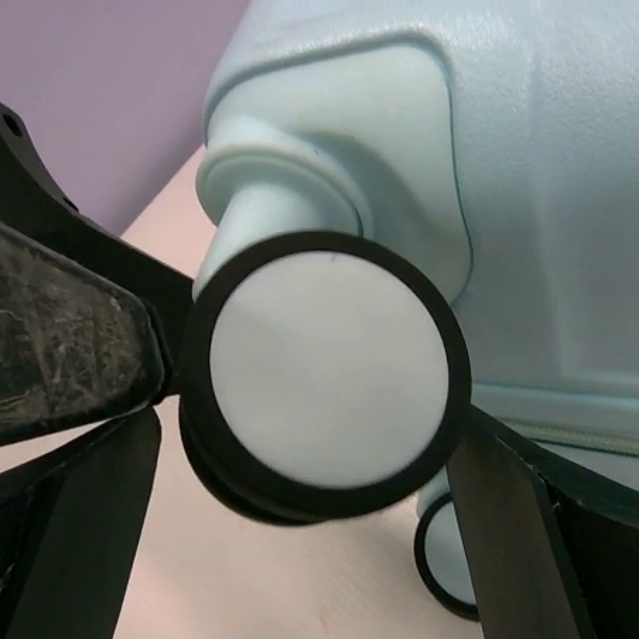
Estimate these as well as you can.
1. How broad is the big white-faced wheel at 324,371? (Unit: m) Tell me briefly.
Around 0.054 meters, I'd say.
2. distance from camera to the big white-faced wheel at 324,371? (Unit: m) Answer in a sentence.
That's 0.104 meters.
